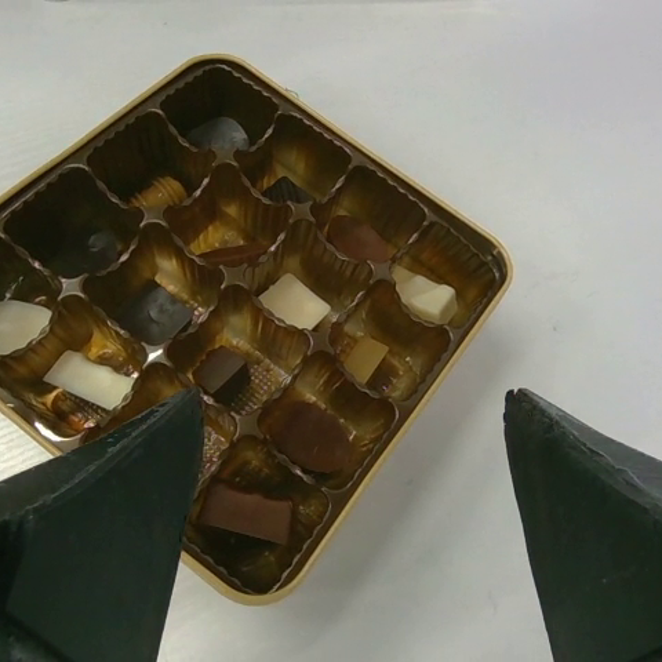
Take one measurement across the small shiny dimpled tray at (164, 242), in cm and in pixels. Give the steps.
True size ≈ 17.8 cm
Edges: (27, 180), (396, 442)
Size in the image = sqrt((396 - 27)^2 + (442 - 180)^2) = 453 px
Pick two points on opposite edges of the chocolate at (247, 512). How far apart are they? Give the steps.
True size ≈ 3.3 cm
Edges: (204, 501), (291, 524)
Size in the image = sqrt((291 - 204)^2 + (524 - 501)^2) = 90 px
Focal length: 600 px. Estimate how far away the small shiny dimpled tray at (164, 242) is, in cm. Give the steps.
Depth = focal length * true size / size in the image = 600 * 17.8 / 453 = 23.6 cm
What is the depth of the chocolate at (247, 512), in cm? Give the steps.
Depth = focal length * true size / size in the image = 600 * 3.3 / 90 = 22.0 cm
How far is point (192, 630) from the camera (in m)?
0.234
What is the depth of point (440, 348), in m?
0.251
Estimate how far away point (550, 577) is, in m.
0.113
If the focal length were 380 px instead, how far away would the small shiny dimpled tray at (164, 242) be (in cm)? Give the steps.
Depth = focal length * true size / size in the image = 380 * 17.8 / 453 = 14.9 cm
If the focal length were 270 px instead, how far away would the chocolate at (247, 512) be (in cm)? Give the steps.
Depth = focal length * true size / size in the image = 270 * 3.3 / 90 = 9.9 cm
